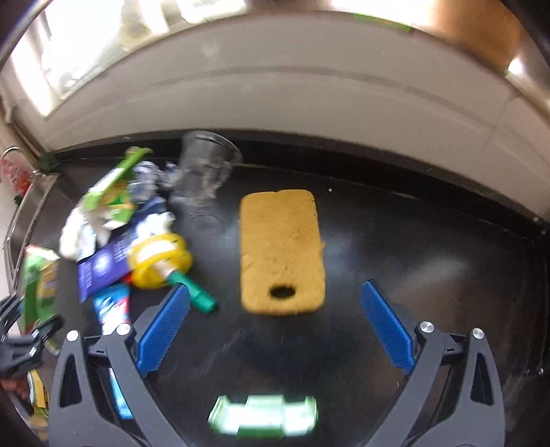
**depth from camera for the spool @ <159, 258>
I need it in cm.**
around 15.1 cm

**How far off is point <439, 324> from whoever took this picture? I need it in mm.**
around 139 mm

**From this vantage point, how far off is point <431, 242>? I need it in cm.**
around 17.7 cm

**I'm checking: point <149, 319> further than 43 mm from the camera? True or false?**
true

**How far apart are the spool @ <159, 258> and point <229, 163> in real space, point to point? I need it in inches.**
around 4.2 in

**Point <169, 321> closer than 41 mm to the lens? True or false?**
false

